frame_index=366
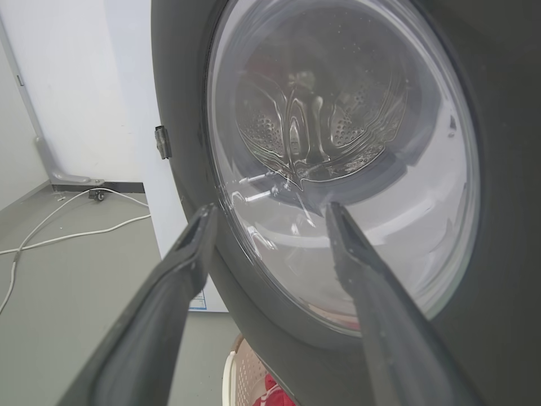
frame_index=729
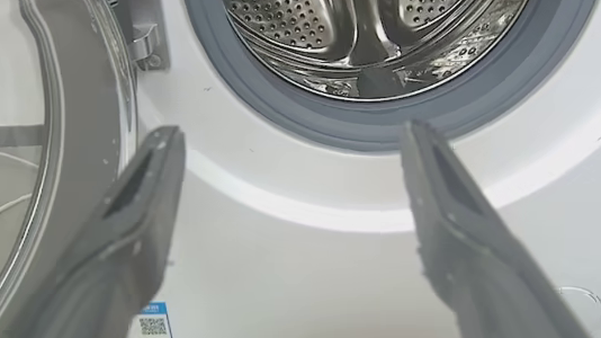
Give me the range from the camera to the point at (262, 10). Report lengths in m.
Maybe 0.803 m.
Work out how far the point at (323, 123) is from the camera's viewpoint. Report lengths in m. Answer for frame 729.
Estimated at 0.509 m.
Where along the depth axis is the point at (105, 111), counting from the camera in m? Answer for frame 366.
The camera is 1.002 m from the point at (105, 111).
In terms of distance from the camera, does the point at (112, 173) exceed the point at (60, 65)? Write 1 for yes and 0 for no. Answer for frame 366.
1
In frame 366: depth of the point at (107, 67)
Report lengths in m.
I'd say 0.911 m.
